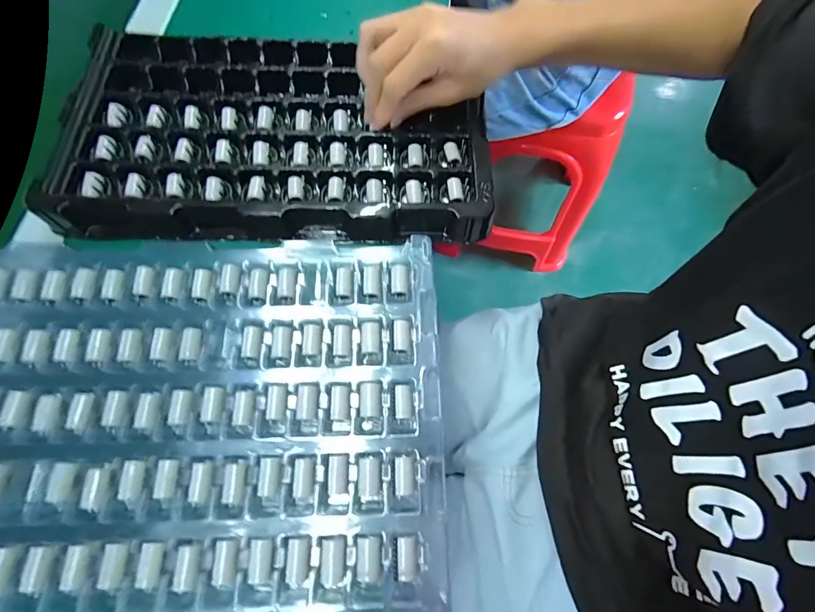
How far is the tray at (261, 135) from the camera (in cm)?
35.7
